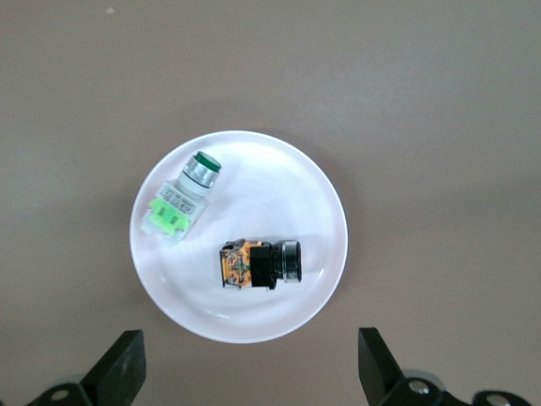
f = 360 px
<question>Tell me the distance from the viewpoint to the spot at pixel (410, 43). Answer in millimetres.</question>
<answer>293 millimetres</answer>
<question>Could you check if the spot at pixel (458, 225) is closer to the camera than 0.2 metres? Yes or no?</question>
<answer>no</answer>
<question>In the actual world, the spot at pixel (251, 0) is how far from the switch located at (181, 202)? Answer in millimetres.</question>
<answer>174 millimetres</answer>
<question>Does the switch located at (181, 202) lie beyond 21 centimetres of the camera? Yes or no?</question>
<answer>yes</answer>
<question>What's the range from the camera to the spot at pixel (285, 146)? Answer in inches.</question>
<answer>11.8 inches</answer>
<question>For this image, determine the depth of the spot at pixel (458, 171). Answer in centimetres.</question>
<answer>30.7 centimetres</answer>
